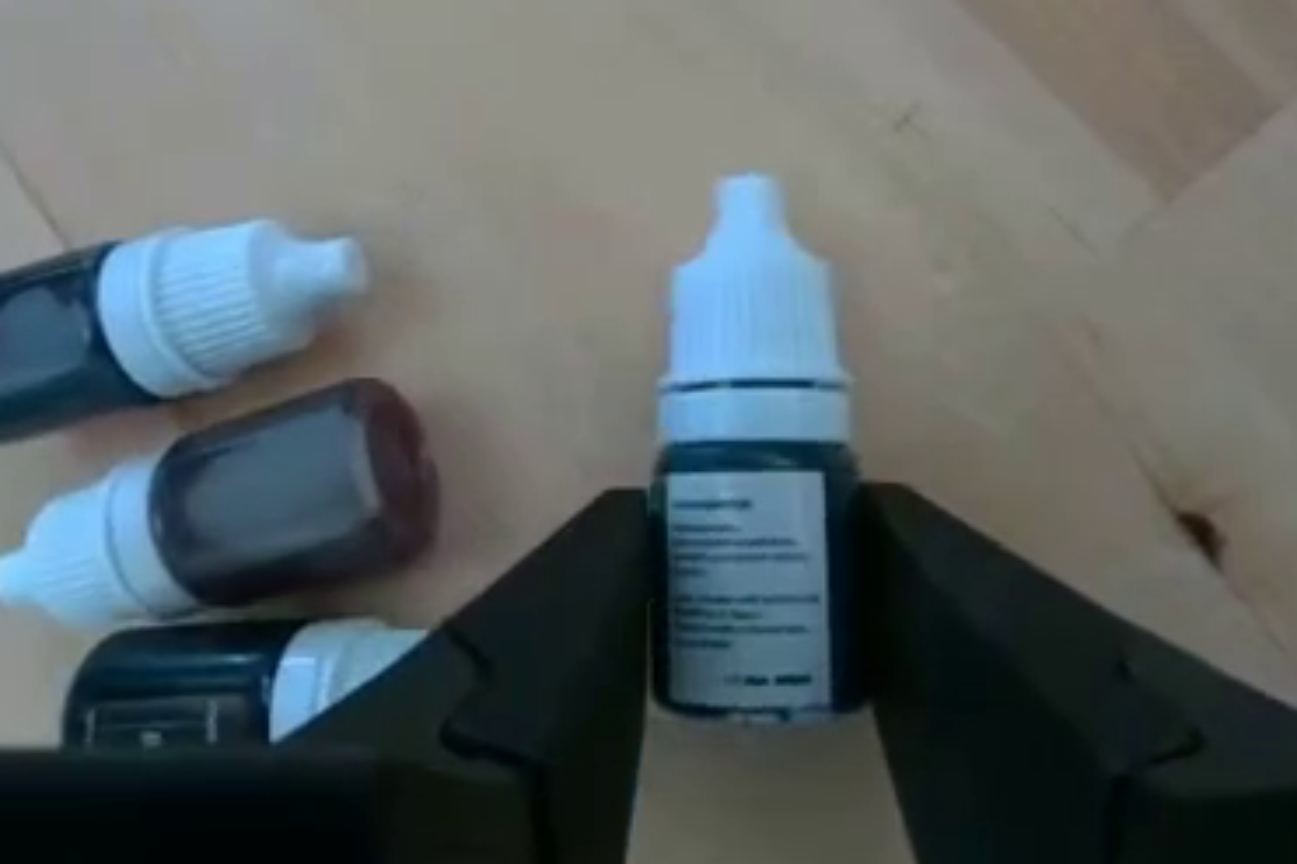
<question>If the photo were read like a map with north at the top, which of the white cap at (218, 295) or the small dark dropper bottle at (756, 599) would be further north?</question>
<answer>The white cap.</answer>
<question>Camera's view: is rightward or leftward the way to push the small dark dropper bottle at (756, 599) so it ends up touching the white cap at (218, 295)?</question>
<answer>Leftward.</answer>
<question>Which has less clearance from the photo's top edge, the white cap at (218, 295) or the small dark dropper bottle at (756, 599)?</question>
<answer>The white cap.</answer>
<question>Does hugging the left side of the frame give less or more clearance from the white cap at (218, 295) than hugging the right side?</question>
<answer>Less.</answer>
